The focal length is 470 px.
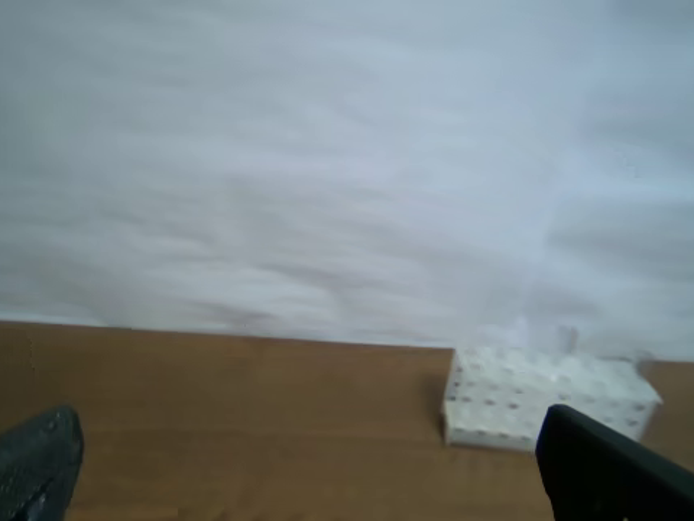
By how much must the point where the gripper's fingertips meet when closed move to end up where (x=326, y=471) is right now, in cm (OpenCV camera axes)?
(-1.3, 16.5, 35.0)

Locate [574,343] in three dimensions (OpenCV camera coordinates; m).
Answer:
(0.308, 0.113, 0.661)

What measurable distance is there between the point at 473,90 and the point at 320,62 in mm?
168

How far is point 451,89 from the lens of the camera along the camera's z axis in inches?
20.33

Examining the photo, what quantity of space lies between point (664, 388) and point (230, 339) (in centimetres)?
56.4

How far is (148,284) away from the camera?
607mm

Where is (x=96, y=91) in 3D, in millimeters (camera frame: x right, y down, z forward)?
(-285, -191, 507)

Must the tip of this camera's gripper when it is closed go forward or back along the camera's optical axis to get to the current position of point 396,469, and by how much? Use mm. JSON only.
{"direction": "forward", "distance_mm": 360}

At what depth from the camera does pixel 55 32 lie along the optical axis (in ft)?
1.576

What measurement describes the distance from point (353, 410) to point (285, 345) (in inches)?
5.72

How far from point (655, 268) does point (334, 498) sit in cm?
49.0

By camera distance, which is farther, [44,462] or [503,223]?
[503,223]

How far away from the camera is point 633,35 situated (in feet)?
1.650

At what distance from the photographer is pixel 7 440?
0.072 meters

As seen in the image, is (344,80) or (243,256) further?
(243,256)

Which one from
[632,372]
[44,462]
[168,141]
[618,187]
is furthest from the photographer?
[618,187]

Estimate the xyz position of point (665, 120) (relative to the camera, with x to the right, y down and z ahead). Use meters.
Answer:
(0.349, -0.153, 0.542)

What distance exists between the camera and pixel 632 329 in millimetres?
657

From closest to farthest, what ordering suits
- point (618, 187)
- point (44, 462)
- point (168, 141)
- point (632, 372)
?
point (44, 462) → point (632, 372) → point (168, 141) → point (618, 187)

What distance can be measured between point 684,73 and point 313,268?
0.456 meters

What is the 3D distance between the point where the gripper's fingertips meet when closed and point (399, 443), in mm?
426

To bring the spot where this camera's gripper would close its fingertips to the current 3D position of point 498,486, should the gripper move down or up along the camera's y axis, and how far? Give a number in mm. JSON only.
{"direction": "down", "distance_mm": 178}

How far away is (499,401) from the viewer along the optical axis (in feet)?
1.545

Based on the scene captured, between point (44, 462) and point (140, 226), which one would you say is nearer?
point (44, 462)

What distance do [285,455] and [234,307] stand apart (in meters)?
0.227

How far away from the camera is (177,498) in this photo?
1.307 ft

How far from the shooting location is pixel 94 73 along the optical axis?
499mm
